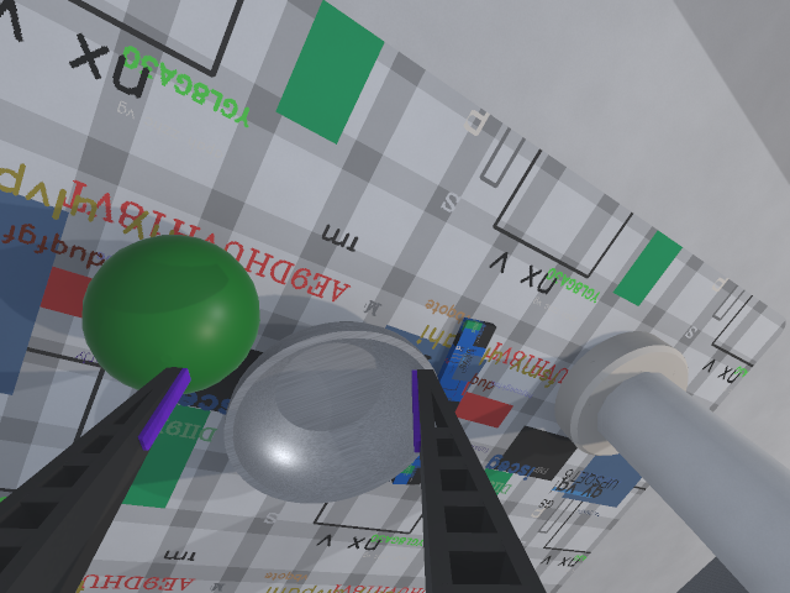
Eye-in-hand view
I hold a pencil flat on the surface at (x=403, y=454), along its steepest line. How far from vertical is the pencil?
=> 10°
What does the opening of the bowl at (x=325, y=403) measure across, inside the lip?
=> 0.09 m
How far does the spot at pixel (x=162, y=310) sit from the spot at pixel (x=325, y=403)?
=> 0.12 m
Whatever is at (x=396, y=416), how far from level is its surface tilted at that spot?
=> 44°
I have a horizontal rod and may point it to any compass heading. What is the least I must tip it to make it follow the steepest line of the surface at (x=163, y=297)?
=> 37°
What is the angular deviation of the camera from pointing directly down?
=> 32°
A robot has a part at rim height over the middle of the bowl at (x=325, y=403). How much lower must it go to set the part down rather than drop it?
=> 0.03 m
